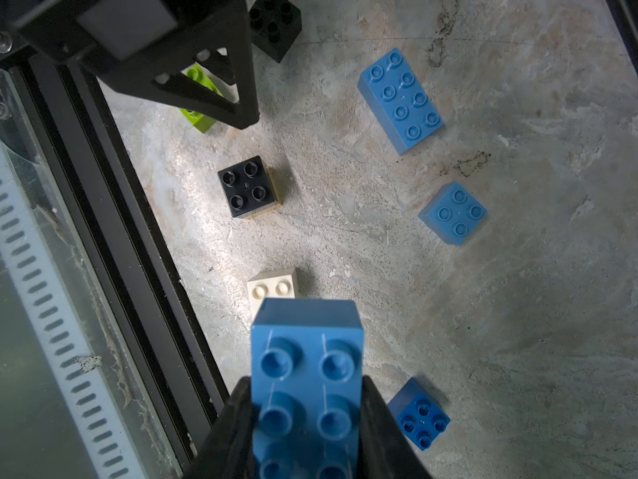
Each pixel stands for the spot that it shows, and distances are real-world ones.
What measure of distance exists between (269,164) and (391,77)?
0.107m

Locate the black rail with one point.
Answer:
[119, 208]

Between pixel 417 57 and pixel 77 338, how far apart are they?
0.353 meters

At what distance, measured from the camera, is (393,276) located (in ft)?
0.740

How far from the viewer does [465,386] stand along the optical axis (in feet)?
0.771

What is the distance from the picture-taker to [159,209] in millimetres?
215

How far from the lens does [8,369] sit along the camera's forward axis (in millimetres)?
218

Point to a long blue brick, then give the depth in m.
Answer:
(306, 344), 0.083 m

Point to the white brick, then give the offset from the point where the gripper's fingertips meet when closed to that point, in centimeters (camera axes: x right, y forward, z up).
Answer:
(272,284), offset (-2.6, 8.7, 2.1)

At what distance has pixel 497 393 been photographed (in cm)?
23.6

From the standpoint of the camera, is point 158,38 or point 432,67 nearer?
point 158,38

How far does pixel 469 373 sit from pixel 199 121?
287 mm

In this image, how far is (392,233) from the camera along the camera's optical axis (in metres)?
0.223

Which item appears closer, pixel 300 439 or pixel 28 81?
pixel 300 439

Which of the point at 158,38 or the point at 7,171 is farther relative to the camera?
the point at 7,171

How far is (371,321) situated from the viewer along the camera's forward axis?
228 millimetres

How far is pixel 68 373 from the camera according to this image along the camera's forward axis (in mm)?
219

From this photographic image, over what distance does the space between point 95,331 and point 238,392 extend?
21.4 cm

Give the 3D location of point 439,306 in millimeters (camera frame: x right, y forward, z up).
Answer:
(98, 229, -51)

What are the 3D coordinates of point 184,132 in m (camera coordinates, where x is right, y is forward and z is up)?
(-0.110, 0.211, 0.081)
